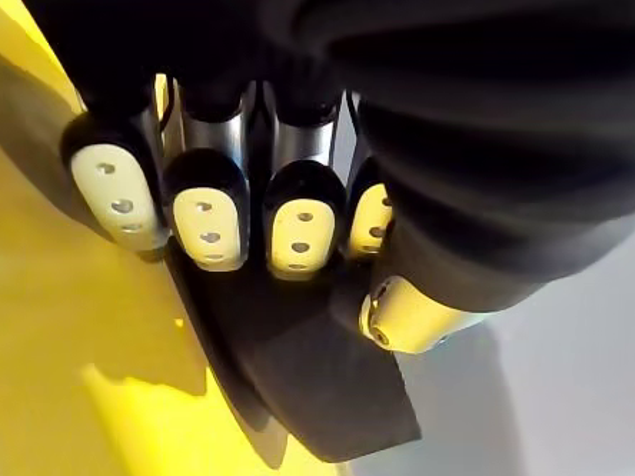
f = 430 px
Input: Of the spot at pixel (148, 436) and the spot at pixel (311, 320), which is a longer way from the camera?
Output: The spot at pixel (311, 320).
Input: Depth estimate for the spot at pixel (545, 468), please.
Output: 27.8 inches.
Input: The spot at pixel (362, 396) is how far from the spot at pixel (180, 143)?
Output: 3.6 inches.
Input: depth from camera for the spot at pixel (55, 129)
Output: 4.6 inches.
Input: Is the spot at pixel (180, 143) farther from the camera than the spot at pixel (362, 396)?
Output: No.
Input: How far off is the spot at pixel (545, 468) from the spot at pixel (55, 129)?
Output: 33.7 inches.
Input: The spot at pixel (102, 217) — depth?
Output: 4.1 inches.
